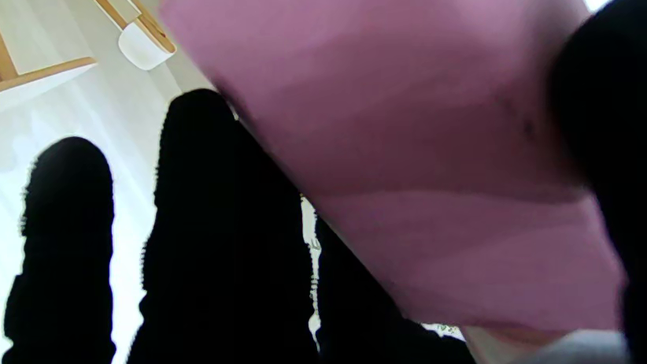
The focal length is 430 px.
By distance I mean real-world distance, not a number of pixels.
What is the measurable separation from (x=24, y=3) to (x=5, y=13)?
1.8 cm

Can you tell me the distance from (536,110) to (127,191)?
1.280 feet

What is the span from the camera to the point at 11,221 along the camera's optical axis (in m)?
0.334

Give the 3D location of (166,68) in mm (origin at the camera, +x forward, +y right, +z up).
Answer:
(428, -164, 118)

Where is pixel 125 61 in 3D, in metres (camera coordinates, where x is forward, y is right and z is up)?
(0.405, -0.198, 0.121)

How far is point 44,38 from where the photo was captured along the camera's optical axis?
364mm

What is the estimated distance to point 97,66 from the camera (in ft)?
1.275

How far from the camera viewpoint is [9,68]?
13.54 inches

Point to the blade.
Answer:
(395, 116)

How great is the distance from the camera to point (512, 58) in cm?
6.8

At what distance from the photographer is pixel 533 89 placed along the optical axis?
7.0 centimetres

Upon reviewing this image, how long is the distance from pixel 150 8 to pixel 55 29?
0.321 ft

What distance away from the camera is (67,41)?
14.78 inches

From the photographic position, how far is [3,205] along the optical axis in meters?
0.331

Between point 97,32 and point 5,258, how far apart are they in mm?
223
